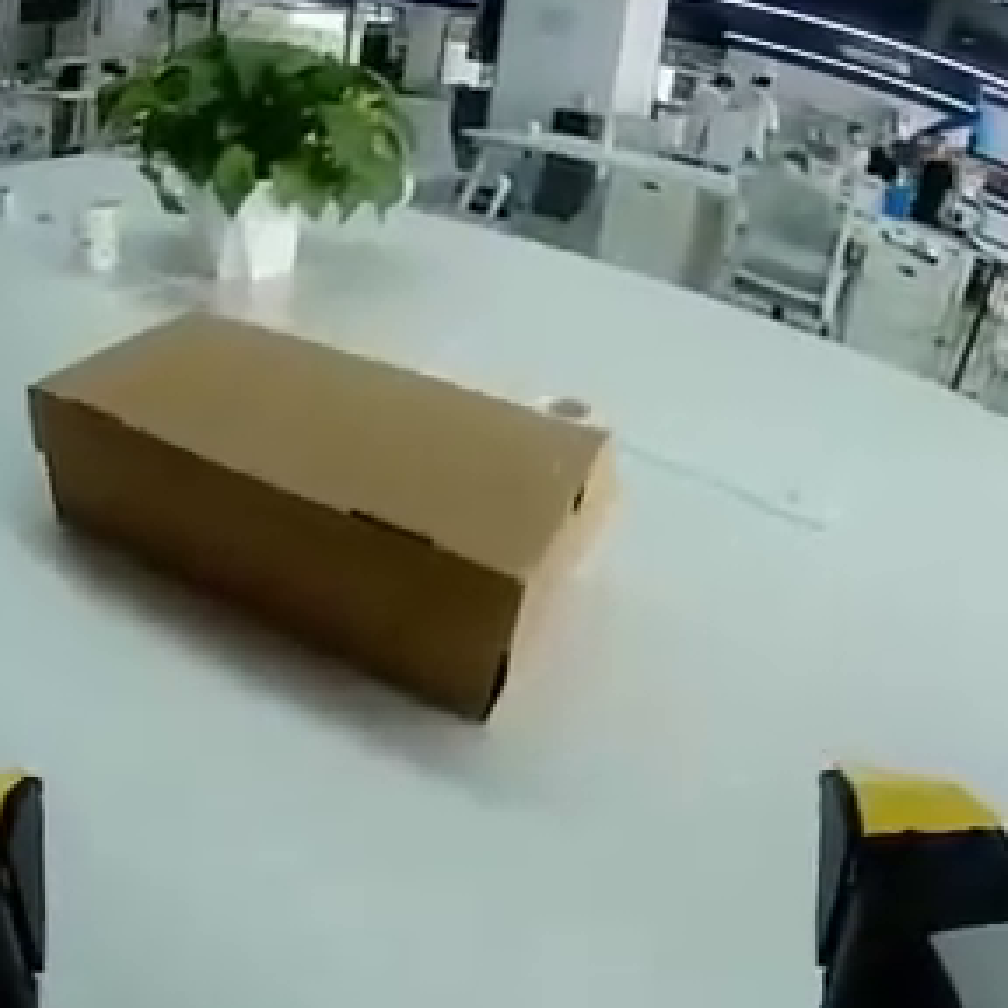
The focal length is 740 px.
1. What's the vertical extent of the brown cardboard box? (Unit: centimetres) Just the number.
9.3
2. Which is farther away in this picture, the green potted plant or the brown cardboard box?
green potted plant
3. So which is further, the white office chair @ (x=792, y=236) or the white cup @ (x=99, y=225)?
white office chair
